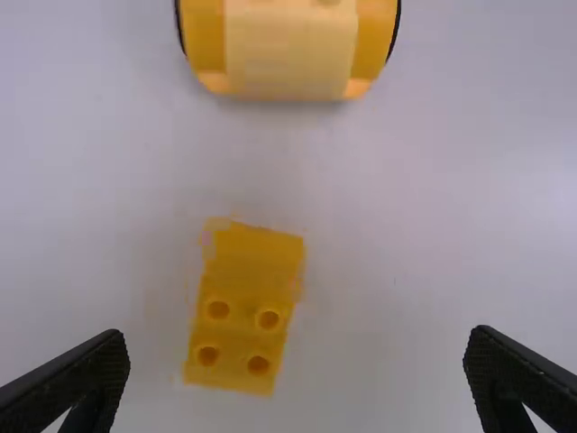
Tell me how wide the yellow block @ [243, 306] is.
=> 3.0 centimeters.
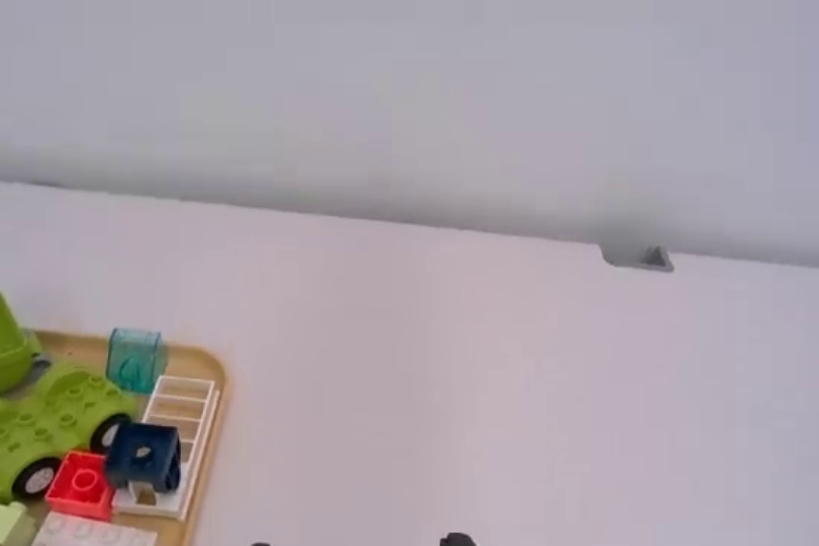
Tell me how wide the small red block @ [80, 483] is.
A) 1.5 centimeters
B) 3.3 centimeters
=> B
